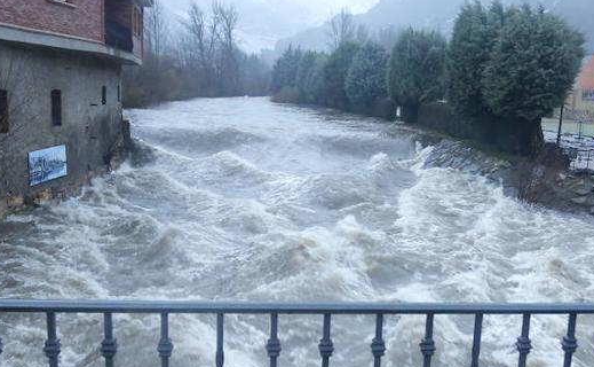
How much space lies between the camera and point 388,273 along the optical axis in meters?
13.8

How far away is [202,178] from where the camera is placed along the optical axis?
81.2 feet

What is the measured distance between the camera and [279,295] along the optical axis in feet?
38.9

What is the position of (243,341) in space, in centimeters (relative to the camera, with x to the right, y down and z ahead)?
(-69, 208, 963)

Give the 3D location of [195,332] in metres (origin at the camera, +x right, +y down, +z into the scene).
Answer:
(-1.34, 2.00, 9.90)

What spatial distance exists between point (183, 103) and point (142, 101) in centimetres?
939

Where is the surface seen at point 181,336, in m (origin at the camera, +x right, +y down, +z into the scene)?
(-1.47, 1.99, 9.56)

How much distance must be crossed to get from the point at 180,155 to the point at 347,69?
2433 centimetres

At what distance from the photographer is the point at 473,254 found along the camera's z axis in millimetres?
15107

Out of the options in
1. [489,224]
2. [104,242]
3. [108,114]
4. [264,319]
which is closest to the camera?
[264,319]

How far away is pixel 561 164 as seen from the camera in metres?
22.8

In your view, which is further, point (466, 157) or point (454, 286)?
point (466, 157)

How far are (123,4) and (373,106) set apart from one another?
25.9 meters

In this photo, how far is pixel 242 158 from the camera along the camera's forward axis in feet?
93.3

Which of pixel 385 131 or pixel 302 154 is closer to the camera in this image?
pixel 302 154

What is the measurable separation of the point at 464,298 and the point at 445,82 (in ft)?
61.4

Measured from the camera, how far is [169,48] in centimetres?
8068

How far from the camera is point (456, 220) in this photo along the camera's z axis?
18808 mm

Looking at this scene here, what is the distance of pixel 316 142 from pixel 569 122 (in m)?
21.6

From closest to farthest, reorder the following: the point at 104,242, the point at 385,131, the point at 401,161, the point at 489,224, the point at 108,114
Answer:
the point at 104,242, the point at 489,224, the point at 108,114, the point at 401,161, the point at 385,131

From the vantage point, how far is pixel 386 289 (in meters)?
13.0

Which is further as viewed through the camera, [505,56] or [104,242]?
[505,56]

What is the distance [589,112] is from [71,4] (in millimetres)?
37791
